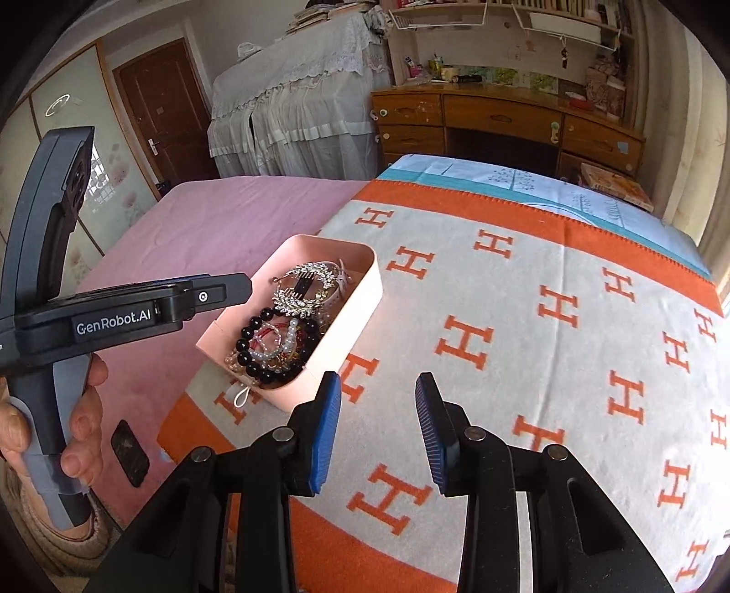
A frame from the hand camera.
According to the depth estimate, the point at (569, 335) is 22.4 cm from the camera.
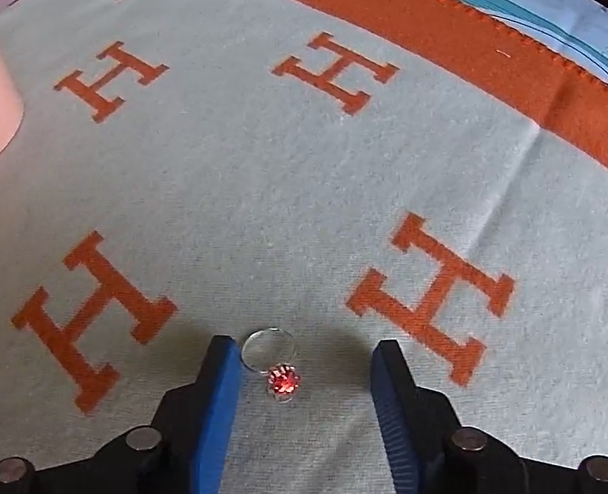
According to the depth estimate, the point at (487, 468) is 7.0 cm from the camera.
